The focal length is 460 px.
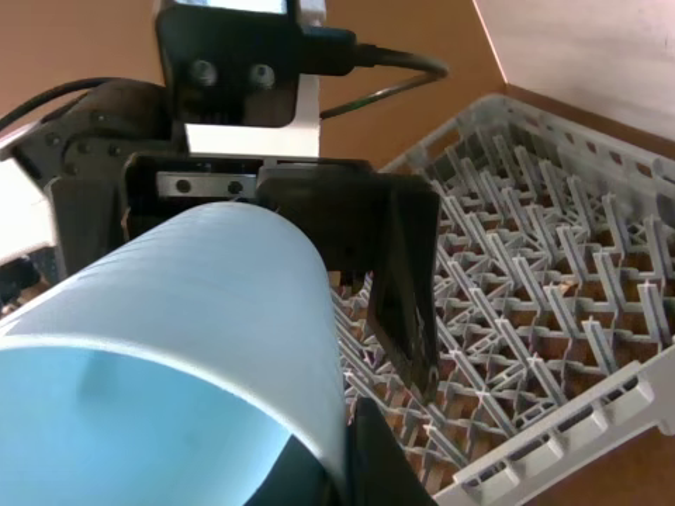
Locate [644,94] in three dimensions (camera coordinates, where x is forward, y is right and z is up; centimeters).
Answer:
(57.0, 39.0, 20.1)

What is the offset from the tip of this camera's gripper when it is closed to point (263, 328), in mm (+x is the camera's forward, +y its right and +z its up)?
(-17, -13, 22)

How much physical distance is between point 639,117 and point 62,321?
730 millimetres

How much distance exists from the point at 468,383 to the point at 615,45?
1.503 ft

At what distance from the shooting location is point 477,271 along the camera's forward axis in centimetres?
59.1

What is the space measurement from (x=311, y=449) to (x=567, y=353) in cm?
44.8

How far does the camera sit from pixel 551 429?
12.97 inches

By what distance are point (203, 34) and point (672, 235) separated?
511 millimetres

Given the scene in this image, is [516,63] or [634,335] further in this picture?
[516,63]

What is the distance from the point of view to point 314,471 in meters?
0.063

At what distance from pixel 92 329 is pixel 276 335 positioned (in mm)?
28

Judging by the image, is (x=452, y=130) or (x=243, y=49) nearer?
(x=243, y=49)

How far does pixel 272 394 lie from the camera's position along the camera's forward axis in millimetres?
64

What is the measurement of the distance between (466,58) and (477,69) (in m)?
0.034

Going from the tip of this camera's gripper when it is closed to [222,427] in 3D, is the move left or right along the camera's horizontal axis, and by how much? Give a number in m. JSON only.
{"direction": "left", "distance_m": 0.030}

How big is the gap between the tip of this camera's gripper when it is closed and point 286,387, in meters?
0.032

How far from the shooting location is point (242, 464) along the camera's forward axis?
0.115 m

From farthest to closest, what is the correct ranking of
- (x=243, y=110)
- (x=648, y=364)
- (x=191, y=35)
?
1. (x=648, y=364)
2. (x=243, y=110)
3. (x=191, y=35)

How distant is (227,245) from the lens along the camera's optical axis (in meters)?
0.104

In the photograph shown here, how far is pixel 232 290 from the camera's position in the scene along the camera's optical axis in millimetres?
84

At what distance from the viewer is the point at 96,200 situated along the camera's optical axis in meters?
0.154

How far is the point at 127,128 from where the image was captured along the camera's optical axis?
8.43 inches

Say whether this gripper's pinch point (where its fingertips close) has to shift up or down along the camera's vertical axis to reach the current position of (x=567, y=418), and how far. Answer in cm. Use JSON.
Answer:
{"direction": "down", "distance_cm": 8.5}

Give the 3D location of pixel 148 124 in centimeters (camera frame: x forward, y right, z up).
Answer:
(22.3, -9.2, 6.3)

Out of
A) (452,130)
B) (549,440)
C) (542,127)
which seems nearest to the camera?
(549,440)

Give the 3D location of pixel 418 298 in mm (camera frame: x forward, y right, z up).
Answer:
(152, 27, -15)

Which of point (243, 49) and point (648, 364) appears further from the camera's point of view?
point (648, 364)
